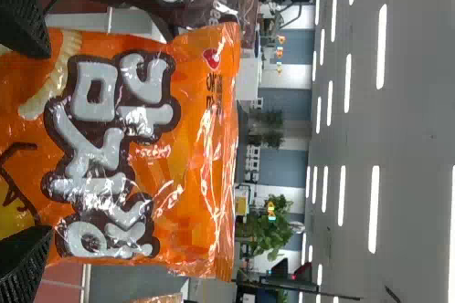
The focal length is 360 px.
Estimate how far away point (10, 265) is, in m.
0.124
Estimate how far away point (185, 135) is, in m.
0.205
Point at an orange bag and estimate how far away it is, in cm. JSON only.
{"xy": [103, 141], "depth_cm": 19.1}
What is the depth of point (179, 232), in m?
0.215
